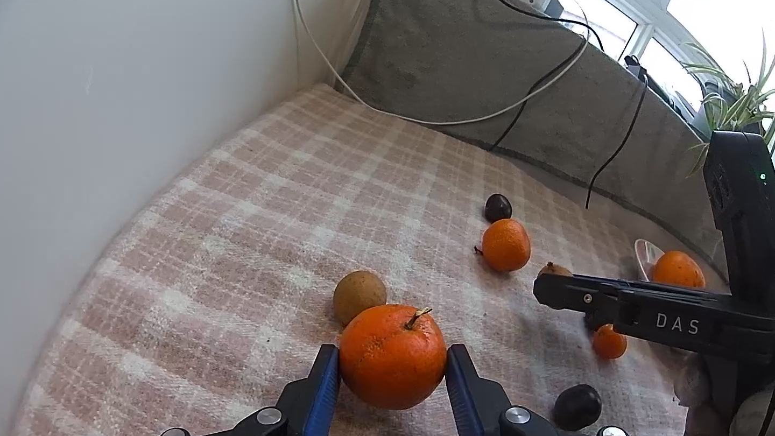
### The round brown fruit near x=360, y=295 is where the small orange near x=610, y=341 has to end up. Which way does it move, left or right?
Left.

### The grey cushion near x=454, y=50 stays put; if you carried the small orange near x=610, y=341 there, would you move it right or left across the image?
Left.

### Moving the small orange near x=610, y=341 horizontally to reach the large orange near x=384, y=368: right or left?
Left.

